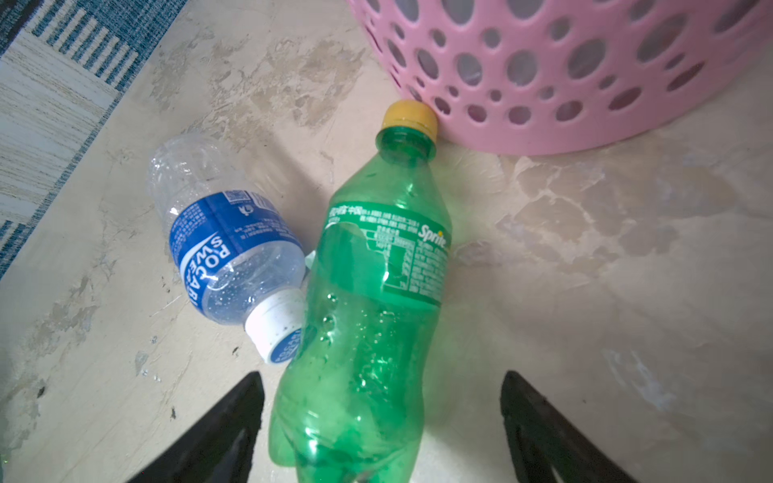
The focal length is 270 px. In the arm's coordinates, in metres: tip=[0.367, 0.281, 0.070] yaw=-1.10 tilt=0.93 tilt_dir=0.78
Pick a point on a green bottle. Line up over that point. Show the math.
Green bottle: at (379, 207)
Where the gripper would land: (379, 394)
Offset right in the picture ≈ 0.004 m
Offset up in the picture ≈ 0.062 m
Picture right, in the arm's axes = (cos(yaw), sin(yaw)) = (cos(-1.10), sin(-1.10)) = (0.454, -0.891)
Picture up, in the arm's axes = (-sin(yaw), cos(yaw)) = (0.891, 0.454)
Move = offset right × picture right + offset up × picture up = 0.004 × (0.454, -0.891) + 0.062 × (0.891, 0.454) = (0.057, 0.025) m
New position = tip + move = (0.367, 0.281) + (0.057, 0.025) = (0.424, 0.306) m
Length of the move = √(0.057² + 0.025²) = 0.062 m
Lined up already (within 0.02 m)? 0.062 ≥ 0.02, so no
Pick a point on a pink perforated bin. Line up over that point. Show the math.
Pink perforated bin: at (535, 76)
Where the gripper would land: (379, 394)
Offset right in the picture ≈ 0.065 m
Offset up in the picture ≈ 0.092 m
Picture right, in the arm's axes = (cos(yaw), sin(yaw)) = (cos(-1.10), sin(-1.10)) = (0.454, -0.891)
Picture up, in the arm's axes = (-sin(yaw), cos(yaw)) = (0.891, 0.454)
Move = offset right × picture right + offset up × picture up = 0.065 × (0.454, -0.891) + 0.092 × (0.891, 0.454) = (0.111, -0.016) m
New position = tip + move = (0.367, 0.281) + (0.111, -0.016) = (0.478, 0.265) m
Length of the move = √(0.111² + (-0.016)²) = 0.112 m
Lined up already (within 0.02 m)? 0.112 ≥ 0.02, so no
